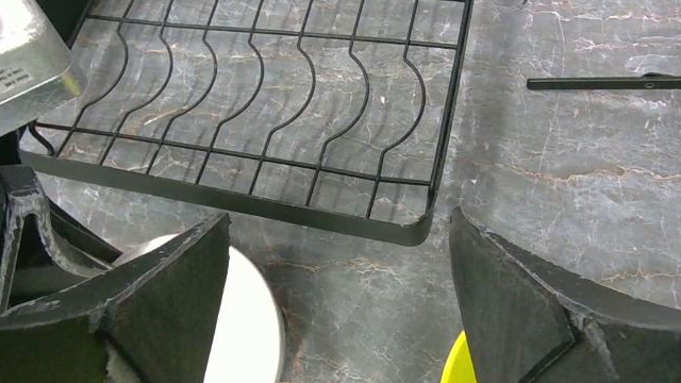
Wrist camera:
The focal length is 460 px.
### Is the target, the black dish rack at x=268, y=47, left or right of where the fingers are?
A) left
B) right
A)

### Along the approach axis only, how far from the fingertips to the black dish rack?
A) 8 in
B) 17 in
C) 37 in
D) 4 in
A)

